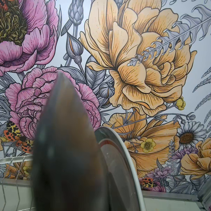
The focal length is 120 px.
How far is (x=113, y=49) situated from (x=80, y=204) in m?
0.344

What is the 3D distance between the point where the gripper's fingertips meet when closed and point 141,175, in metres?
0.540

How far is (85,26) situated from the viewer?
32.5 centimetres

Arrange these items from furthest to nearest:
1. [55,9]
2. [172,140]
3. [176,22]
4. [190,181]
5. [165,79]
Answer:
[190,181] > [172,140] > [165,79] > [176,22] > [55,9]

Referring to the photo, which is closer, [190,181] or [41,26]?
[41,26]

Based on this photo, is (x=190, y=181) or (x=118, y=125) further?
(x=190, y=181)

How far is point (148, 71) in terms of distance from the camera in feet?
1.224

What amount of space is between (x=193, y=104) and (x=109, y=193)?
17.99 inches

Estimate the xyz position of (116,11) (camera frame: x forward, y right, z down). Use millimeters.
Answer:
(317, 27, -224)

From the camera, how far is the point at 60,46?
33.8 centimetres

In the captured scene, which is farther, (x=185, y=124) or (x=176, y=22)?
(x=185, y=124)

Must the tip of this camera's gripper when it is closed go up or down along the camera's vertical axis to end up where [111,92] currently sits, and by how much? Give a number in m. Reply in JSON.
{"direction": "up", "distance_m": 0.095}

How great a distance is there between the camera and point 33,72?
358mm

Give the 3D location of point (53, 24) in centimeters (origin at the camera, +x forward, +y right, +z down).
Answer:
(31.8, -14.1, -20.3)

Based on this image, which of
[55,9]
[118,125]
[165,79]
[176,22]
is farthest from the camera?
[118,125]

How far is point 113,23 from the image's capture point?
32.5cm

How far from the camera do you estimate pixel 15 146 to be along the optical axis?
45.8cm

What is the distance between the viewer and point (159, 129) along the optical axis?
0.450 metres

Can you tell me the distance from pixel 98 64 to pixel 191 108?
0.344 meters

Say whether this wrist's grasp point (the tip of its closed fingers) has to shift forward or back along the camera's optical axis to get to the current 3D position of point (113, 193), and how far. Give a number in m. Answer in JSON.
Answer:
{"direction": "back", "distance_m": 0.021}

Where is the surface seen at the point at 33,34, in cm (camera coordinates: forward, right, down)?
(32.3, -20.1, -18.4)

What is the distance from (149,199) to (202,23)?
631 millimetres

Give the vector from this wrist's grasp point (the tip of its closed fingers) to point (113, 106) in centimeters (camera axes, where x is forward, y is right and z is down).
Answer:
(31.9, 3.2, -5.0)

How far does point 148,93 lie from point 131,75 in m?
0.080

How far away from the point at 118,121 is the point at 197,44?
304 mm

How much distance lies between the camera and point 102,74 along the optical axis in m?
0.371

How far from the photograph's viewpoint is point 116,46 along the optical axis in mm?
345
